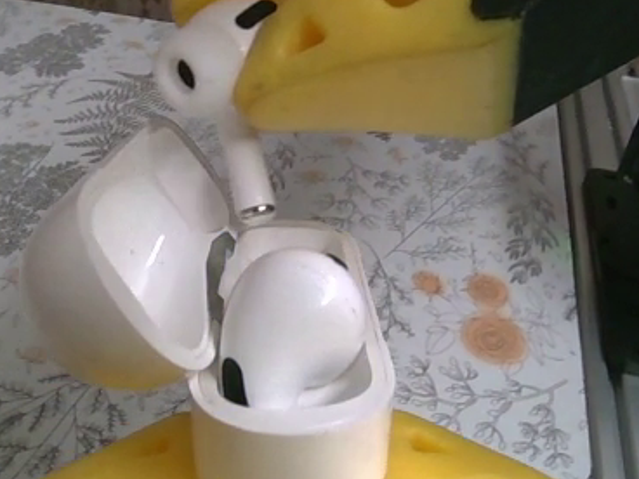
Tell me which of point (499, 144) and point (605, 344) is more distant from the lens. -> point (499, 144)
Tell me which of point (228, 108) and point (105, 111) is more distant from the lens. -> point (105, 111)
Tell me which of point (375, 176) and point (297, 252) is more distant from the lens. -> point (375, 176)
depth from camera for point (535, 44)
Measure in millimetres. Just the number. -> 77
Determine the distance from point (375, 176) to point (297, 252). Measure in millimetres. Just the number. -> 469
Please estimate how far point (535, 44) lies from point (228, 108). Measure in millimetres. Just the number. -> 40
